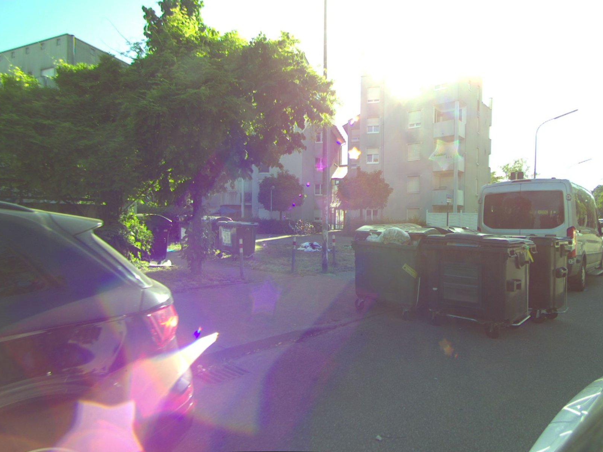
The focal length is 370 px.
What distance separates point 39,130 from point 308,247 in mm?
11276

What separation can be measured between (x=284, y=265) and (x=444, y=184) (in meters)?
25.9

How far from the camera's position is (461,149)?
32.4m

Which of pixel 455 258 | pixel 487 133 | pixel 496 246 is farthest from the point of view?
pixel 487 133

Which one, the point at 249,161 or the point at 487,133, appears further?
the point at 487,133

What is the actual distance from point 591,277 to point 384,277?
25.6 ft

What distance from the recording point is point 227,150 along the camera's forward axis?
7700 mm

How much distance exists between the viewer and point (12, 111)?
248 inches

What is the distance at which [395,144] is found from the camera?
33860 mm

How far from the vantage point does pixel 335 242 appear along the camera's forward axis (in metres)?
11.1

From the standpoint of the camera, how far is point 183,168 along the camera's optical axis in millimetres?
7250

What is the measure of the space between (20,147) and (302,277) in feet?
20.4

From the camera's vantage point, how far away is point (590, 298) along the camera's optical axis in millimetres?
7729

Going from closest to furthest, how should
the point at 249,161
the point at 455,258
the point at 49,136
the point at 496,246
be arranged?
the point at 496,246 < the point at 455,258 < the point at 49,136 < the point at 249,161

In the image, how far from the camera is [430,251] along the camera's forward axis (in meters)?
5.79

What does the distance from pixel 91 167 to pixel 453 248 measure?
20.7ft

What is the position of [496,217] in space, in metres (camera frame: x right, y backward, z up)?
(4.69, -9.38, 0.19)

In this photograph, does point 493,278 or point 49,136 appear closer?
point 493,278

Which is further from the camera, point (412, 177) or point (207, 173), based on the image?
point (412, 177)

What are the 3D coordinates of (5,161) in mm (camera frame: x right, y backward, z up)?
(-5998, -7180, 1258)

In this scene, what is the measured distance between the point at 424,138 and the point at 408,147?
1.59 m

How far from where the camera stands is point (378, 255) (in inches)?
247

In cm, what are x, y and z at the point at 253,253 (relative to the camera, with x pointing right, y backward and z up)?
(-187, -1443, -102)
